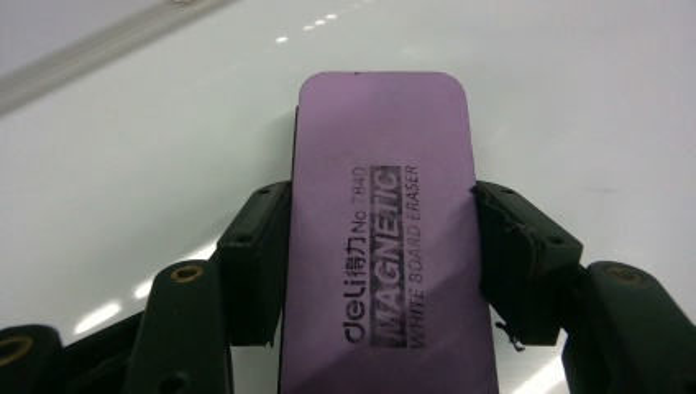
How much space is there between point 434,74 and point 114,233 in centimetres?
12.0

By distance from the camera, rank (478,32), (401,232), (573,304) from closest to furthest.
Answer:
(573,304) < (401,232) < (478,32)

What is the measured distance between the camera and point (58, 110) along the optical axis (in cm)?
14.2

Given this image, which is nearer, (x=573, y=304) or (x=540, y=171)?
(x=573, y=304)

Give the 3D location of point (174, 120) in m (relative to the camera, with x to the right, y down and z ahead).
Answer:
(-0.068, -0.030, 0.140)

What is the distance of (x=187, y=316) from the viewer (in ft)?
0.177

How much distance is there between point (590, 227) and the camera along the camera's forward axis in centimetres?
12.3

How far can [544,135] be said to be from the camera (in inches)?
5.31

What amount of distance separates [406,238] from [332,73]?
2.01 inches

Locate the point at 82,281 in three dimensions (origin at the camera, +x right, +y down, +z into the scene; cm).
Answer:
(-9.0, 2.9, 12.0)

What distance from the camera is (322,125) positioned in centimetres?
9.5

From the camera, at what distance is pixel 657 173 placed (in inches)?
5.09

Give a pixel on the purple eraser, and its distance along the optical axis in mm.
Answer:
(381,247), 84 mm

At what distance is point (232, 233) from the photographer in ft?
0.230

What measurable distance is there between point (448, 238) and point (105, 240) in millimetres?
117

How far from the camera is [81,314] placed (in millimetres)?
117
